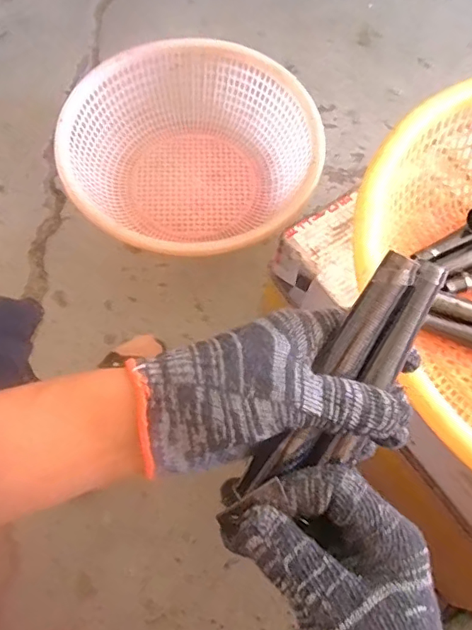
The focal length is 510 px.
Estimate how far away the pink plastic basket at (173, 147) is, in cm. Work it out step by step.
Endpoints: (52, 146), (325, 146)
True span ≈ 45.9 cm
Apparent span = 325 - 52 = 273 px
Depth = focal length × true span / apparent span = 510 × 45.9 / 273 = 85.7 cm
